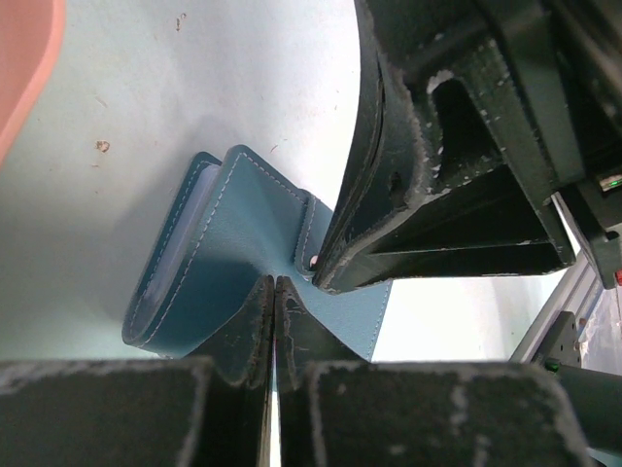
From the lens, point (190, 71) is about 6.1 in away.
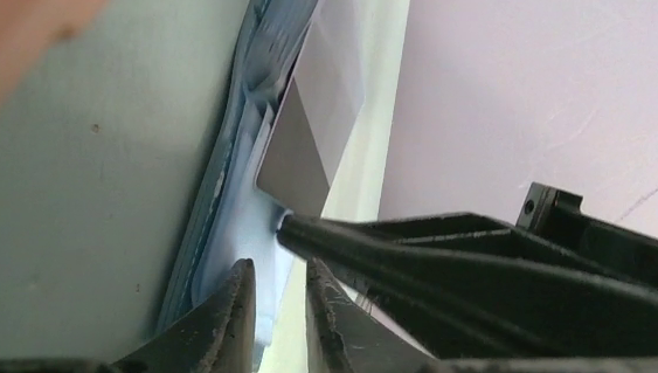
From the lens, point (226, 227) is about 5.3 in away.
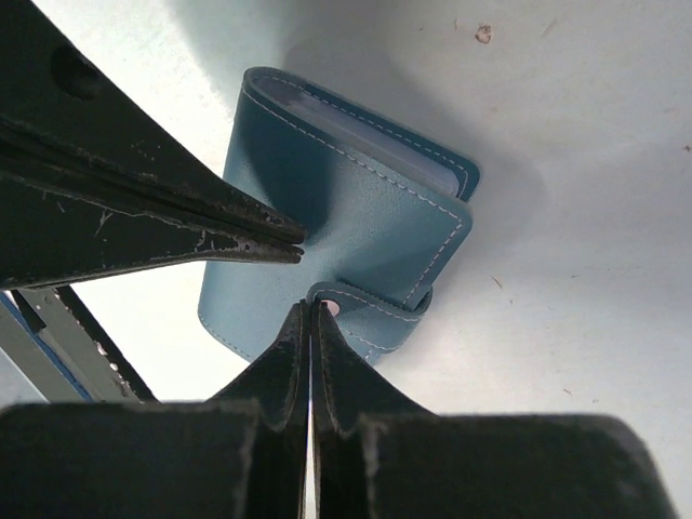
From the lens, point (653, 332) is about 5.6 in away.
